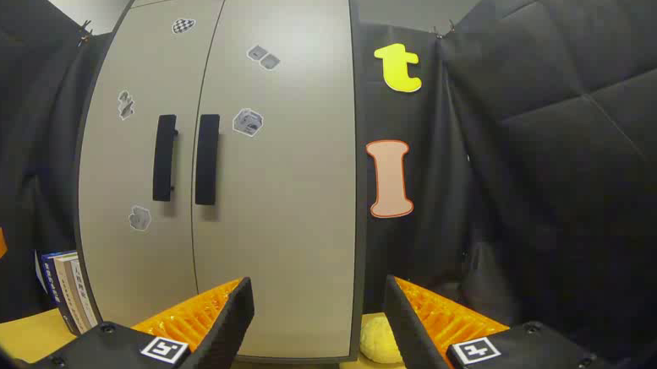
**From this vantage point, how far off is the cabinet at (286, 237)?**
The cabinet at (286, 237) sits about 38.8 centimetres away.

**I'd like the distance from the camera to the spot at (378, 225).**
About 112.9 centimetres from the camera.

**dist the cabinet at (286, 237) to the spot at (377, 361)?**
I'd say 58.3 centimetres.

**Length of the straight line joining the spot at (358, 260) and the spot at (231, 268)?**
I'd say 19.4 centimetres.

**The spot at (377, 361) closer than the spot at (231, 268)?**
no

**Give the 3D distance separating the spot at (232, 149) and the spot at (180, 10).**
About 37.8 centimetres.

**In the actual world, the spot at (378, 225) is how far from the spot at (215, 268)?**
84.9 centimetres

